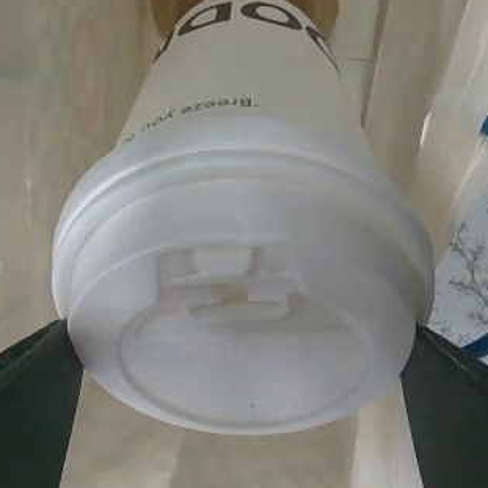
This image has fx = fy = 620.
(1) How broad is the white lid at (240, 273), in millimeters? No need to be exact. Leave out the unit.
Solution: 79
